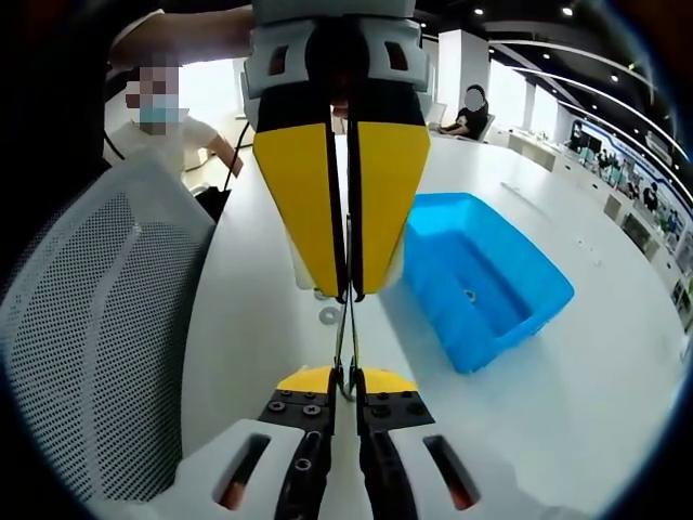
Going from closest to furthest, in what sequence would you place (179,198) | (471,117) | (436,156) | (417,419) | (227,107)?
(417,419)
(179,198)
(436,156)
(471,117)
(227,107)

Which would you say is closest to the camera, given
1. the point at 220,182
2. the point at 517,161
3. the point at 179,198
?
the point at 179,198

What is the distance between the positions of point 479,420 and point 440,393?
37mm

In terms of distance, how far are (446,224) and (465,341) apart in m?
0.160

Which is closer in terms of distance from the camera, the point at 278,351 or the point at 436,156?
the point at 278,351

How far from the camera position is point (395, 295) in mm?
192

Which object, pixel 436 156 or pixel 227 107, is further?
pixel 227 107

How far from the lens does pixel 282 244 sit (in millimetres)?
246

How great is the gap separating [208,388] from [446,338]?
0.577 feet

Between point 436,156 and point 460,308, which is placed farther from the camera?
point 436,156

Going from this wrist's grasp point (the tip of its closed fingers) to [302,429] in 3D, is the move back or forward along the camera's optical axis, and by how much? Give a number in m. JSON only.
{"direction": "back", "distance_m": 0.069}

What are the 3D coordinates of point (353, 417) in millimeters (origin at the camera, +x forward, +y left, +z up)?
(119, -3, -94)

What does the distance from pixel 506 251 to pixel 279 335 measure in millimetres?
224

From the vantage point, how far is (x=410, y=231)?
173 millimetres

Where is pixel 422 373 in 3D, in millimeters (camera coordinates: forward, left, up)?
(139, -50, -74)

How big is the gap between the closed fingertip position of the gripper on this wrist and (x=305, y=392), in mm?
53

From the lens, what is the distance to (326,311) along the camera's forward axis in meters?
0.180

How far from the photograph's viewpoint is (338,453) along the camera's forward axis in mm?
101

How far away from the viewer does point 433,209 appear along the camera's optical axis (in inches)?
8.97

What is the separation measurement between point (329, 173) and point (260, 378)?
0.142 metres

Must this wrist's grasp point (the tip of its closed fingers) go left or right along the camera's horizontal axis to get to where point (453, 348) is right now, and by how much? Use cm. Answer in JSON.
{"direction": "right", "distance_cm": 6.7}

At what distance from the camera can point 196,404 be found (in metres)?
0.113

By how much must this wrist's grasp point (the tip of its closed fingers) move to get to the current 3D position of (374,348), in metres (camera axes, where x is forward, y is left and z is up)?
(0.030, -0.014, 0.002)

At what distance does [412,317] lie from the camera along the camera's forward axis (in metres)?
0.175

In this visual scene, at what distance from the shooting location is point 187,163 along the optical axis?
9.687ft

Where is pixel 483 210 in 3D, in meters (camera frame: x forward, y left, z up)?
(0.217, -0.148, 0.060)

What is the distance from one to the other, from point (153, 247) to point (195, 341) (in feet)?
0.402
